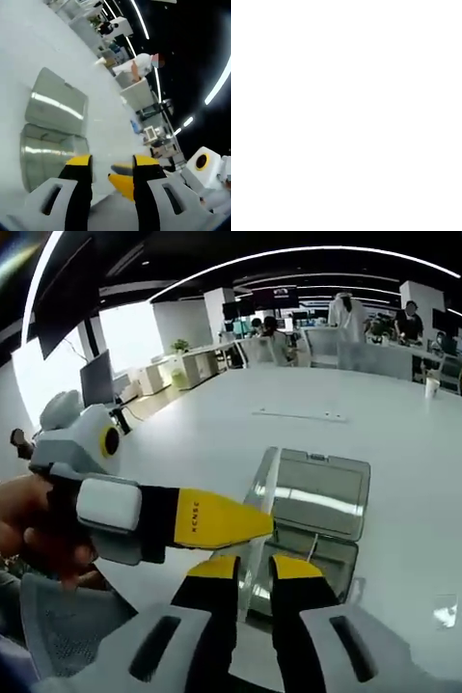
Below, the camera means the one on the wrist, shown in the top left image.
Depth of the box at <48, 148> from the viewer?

About 18.0 cm from the camera.

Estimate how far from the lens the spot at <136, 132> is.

109.4 cm from the camera.

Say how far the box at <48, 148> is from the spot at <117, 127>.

The distance is about 50.5 cm.

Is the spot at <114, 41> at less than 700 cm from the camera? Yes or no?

yes

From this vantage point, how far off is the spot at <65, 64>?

Estimated at 37.8 cm.

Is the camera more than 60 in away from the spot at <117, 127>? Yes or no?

no

